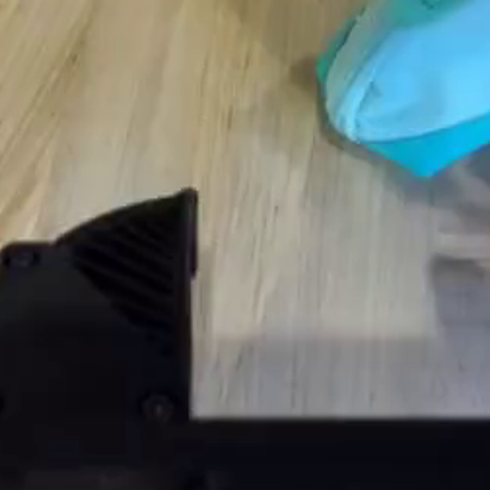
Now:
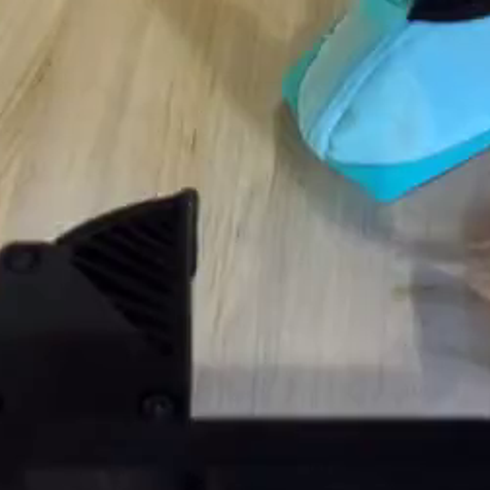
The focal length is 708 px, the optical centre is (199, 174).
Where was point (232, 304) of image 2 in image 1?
[271, 280]
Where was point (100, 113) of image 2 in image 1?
[134, 91]
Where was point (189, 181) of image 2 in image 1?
[226, 157]
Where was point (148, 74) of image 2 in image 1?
[182, 51]
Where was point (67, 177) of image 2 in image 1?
[103, 156]
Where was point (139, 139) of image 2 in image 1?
[174, 116]
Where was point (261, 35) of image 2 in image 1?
[296, 7]
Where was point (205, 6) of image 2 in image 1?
out of view
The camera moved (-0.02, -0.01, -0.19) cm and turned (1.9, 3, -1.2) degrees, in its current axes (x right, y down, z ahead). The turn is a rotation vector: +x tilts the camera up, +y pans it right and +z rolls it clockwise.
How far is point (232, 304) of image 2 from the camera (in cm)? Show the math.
Same point in image 1: (271, 280)
Lens distortion: small
Without the rotation = (271, 280) rotated by (-1.9, -3, 1.2) degrees = (232, 305)
Parallax in y = 305 − 304 = 1 px, too small to triangulate
Depth ≈ 31.6 cm
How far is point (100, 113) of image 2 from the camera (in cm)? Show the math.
Same point in image 1: (134, 91)
Lens distortion: small
Without the rotation = (134, 91) rotated by (-1.9, -3, 1.2) degrees = (98, 113)
Parallax in x = 98 − 100 = -2 px, too small to triangulate
Depth ≈ 35.2 cm
